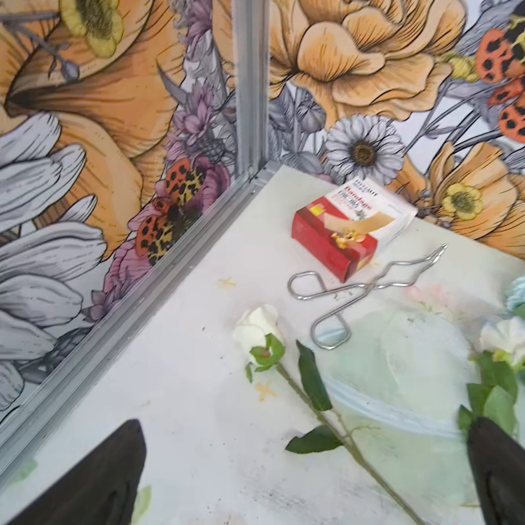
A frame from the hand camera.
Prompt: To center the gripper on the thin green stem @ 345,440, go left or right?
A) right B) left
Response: A

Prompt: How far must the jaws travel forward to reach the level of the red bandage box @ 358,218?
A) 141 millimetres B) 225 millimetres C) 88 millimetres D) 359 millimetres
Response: D

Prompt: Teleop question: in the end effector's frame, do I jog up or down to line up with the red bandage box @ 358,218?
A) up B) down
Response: B

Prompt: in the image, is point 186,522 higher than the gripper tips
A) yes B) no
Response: B

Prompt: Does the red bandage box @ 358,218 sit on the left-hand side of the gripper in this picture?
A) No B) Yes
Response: A

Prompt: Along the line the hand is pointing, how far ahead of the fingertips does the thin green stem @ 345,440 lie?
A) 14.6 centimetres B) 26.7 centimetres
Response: A

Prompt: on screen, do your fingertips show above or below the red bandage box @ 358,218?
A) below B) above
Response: A

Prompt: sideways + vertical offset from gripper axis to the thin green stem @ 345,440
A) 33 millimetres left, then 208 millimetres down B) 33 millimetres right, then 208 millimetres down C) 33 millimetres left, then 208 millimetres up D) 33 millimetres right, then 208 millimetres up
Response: B

